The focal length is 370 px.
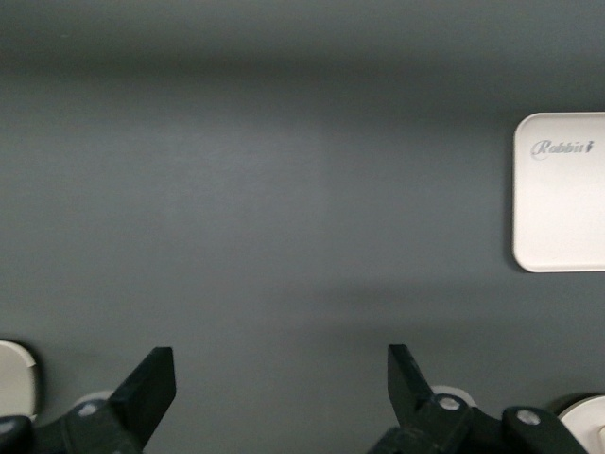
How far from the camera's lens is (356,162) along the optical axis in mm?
507

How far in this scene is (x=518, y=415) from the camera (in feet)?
0.323

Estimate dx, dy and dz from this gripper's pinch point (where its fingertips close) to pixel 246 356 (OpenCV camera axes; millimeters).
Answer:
(-74, 115, 355)

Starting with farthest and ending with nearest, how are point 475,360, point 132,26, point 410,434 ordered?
point 475,360 > point 132,26 > point 410,434

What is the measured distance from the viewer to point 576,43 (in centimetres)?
50.4

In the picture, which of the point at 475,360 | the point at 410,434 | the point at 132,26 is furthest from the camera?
the point at 475,360

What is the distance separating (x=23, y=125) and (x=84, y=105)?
88 mm

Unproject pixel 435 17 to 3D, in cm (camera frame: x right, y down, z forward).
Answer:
(17.8, -29.3, 49.8)

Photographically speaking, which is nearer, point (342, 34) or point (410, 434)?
point (410, 434)

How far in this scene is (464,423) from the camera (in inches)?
3.81

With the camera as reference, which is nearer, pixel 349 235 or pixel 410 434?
pixel 410 434

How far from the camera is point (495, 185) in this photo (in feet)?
1.683

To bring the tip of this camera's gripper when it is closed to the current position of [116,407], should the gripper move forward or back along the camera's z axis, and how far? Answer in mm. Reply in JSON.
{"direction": "back", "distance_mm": 52}

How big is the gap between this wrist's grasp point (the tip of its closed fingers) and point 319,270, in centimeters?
35.2

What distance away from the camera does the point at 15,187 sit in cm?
50.0

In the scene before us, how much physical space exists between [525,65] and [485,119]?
9.2cm

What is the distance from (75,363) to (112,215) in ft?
0.718

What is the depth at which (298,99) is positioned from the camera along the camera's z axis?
1.644ft

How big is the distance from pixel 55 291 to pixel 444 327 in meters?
0.553

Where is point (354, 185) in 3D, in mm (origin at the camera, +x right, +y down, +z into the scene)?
(67, -63, 509)

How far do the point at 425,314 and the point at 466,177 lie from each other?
20.2cm

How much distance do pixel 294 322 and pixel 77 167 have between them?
1.210 feet

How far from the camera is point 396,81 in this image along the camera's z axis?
50.2 centimetres

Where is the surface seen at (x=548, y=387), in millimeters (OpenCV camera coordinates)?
(356, 229, 532)

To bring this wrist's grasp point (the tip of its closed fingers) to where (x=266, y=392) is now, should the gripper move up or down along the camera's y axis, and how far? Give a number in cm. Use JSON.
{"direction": "down", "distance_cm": 16.8}

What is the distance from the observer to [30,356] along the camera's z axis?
19.91 inches
